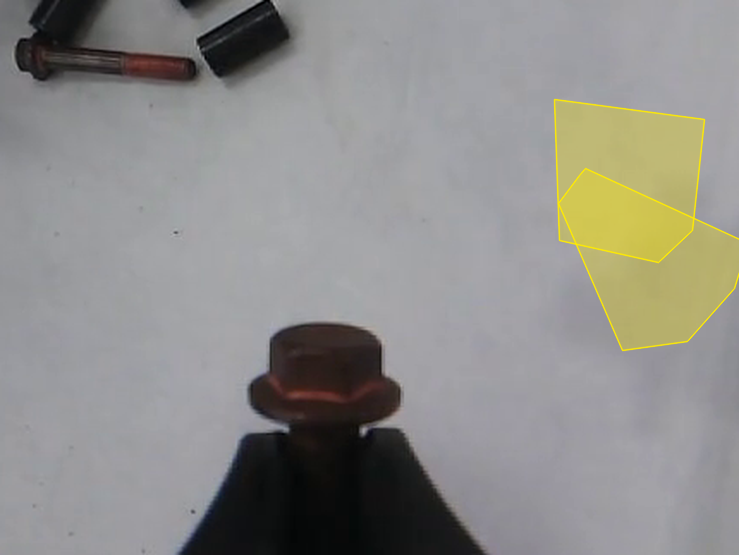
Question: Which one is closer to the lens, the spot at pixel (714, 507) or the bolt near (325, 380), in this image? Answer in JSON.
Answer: {"result": "bolt near (325, 380)"}

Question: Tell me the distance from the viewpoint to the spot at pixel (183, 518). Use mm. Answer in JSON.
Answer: {"result_mm": 320}

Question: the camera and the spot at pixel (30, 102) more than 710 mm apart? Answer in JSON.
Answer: {"result": false}

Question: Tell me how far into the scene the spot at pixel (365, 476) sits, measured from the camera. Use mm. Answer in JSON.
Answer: {"result_mm": 102}

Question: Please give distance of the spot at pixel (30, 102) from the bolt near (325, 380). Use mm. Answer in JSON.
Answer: {"result_mm": 302}

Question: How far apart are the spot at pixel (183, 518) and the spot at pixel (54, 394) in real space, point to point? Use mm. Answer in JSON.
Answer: {"result_mm": 72}

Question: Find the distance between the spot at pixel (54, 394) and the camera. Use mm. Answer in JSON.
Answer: {"result_mm": 333}

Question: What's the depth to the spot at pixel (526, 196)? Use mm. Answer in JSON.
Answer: {"result_mm": 320}

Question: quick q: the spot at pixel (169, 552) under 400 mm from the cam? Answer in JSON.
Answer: {"result": true}

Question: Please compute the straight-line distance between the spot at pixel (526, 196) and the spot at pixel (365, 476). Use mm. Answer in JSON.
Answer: {"result_mm": 232}

